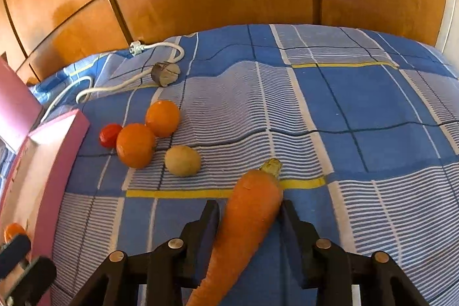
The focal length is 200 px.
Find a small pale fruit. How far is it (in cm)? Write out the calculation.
Position in the image: (181, 159)
Edges: (182, 145), (182, 176)
Size in pixels = 176 − 145 = 31 px
Physical size ≈ 2.4 cm
Distance from the camera = focal length × physical size ÷ size in pixels = 200 × 2.4 ÷ 31 = 15.5 cm
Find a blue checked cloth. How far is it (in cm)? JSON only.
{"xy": [397, 159], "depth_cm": 13.7}
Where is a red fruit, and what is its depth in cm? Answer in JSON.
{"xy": [109, 131], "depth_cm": 17.4}
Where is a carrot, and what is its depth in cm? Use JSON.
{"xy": [253, 202], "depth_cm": 10.4}
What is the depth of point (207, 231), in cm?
9.0
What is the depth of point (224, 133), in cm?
17.4
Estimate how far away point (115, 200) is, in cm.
14.6
